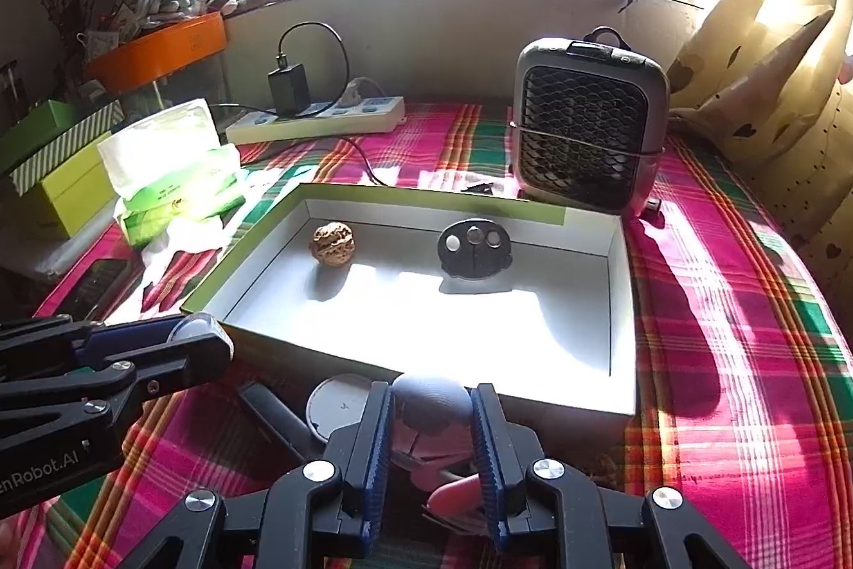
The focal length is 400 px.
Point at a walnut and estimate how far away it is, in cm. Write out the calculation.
Pixel: (332, 245)
Endpoints: (310, 244), (355, 244)
Apparent size = 355 − 310 = 45 px
True size ≈ 3.0 cm
Depth = focal length × true size / apparent size = 400 × 3.0 / 45 = 26.7 cm
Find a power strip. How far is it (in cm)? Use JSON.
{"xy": [378, 114], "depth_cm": 43.5}
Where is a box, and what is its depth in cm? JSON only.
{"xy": [546, 329], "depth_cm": 21.5}
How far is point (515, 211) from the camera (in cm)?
25.5
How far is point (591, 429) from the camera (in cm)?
14.9
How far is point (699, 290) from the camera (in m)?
0.228
